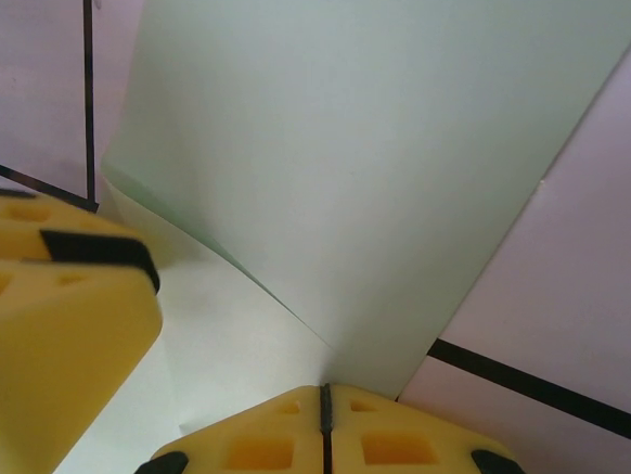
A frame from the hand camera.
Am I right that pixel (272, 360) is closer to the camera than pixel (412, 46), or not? No
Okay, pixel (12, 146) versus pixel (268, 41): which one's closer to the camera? Pixel (268, 41)
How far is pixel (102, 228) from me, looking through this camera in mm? 102 mm
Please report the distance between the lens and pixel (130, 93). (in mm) 110 mm
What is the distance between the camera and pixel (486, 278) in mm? 71 mm
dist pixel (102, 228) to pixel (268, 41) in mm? 58 mm
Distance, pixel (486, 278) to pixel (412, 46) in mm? 40 mm
